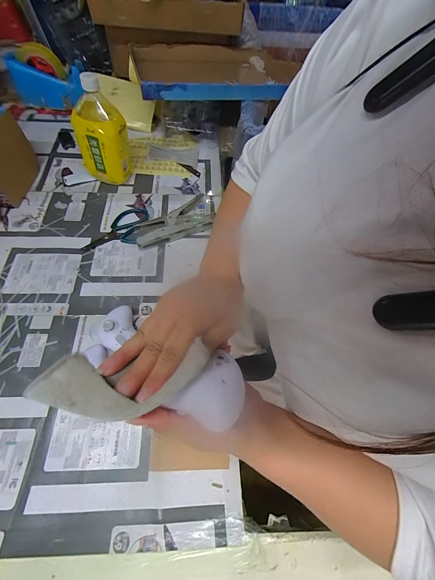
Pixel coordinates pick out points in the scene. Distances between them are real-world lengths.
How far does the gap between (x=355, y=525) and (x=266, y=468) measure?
74 mm

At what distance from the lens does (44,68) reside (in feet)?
2.054

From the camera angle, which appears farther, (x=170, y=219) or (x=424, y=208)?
(x=170, y=219)

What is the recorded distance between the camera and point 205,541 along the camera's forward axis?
305 mm

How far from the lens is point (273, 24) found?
0.962 metres

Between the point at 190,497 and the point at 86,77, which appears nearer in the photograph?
the point at 190,497

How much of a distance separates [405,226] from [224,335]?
0.130 meters

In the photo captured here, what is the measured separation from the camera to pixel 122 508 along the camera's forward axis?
1.025ft

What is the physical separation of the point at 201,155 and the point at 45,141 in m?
0.424

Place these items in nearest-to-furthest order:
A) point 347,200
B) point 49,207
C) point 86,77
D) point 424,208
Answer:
point 424,208 < point 347,200 < point 86,77 < point 49,207

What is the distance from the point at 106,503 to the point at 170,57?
3.142ft

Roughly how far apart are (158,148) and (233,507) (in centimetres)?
77.3

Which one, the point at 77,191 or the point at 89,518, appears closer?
the point at 89,518

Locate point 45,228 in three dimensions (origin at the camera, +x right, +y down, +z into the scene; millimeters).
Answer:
(-374, -135, 499)

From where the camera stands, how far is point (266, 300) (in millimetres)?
210

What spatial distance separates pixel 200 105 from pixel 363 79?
0.557 metres

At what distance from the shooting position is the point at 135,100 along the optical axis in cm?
64.5

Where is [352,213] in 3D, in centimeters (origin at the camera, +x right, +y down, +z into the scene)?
(8.5, -4.9, 15.5)

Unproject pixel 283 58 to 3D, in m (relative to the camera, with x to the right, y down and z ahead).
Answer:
(0.282, -1.000, 1.029)

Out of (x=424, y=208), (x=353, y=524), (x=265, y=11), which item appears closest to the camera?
(x=424, y=208)

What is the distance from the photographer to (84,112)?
0.484 metres

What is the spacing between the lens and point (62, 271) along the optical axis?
461mm

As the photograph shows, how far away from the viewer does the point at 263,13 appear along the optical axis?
928 millimetres
